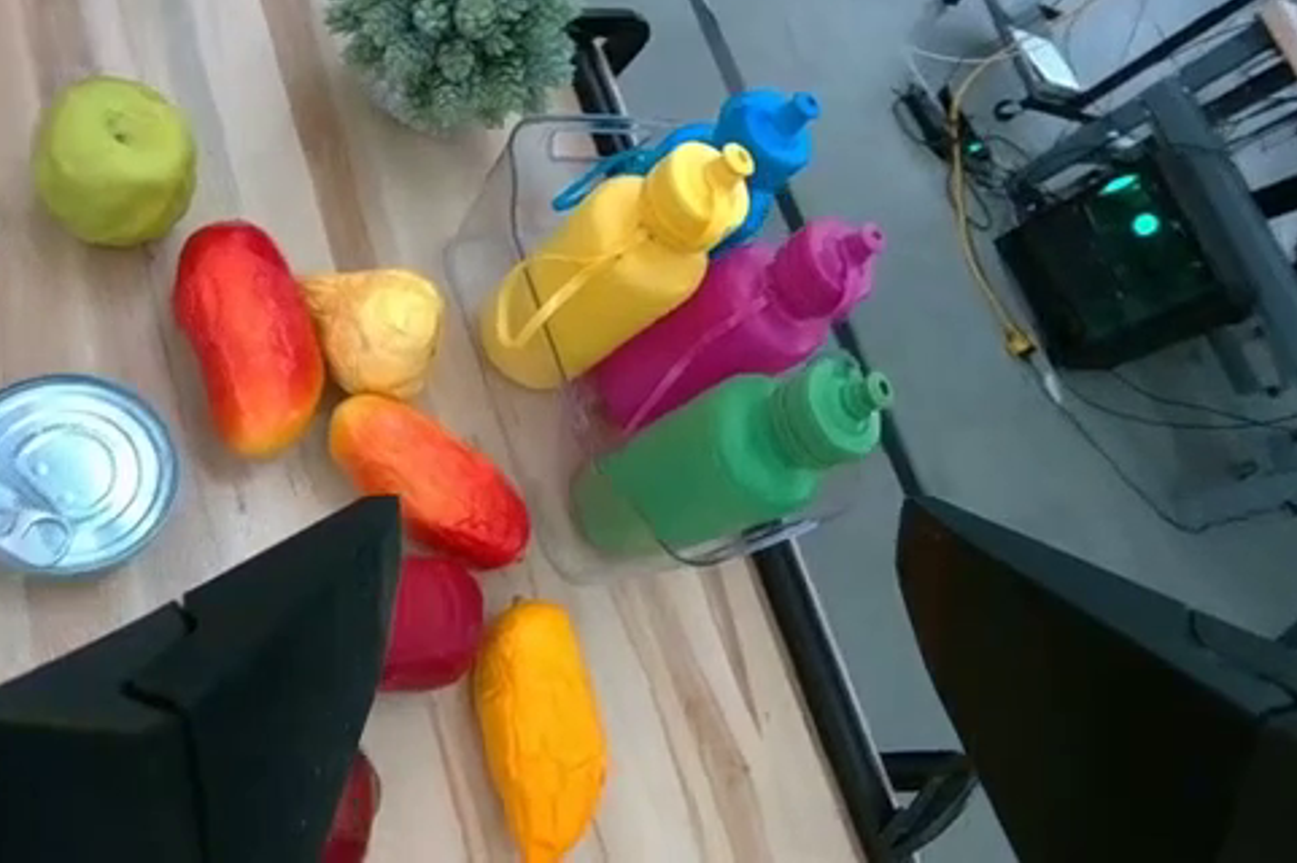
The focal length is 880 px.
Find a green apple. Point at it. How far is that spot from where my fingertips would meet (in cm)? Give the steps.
Where the fingertips would meet: at (651, 531), depth ≈ 10.9 cm
Green apple: at (117, 149), depth ≈ 38.8 cm
Ahead = object depth - fingertip depth = 38.8 - 10.9 = 27.9 cm
Right of the fingertips ≈ -21.0 cm
Down from the fingertips ≈ -12.2 cm
Straight-line distance = √(ahead² + right² + down²) = √(27.9² + (-21.0)² + (-12.2)²) = 37.0 cm
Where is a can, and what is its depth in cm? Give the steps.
Location: (63, 459)
Opposite edges: (59, 376), (59, 575)
Apparent span = 575 - 376 = 199 px
Actual span ≈ 8.3 cm
Depth = focal length × actual span / apparent span = 880 × 8.3 / 199 = 36.7 cm
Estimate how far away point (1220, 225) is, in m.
2.39
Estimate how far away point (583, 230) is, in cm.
43.4
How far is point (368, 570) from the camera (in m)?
0.09
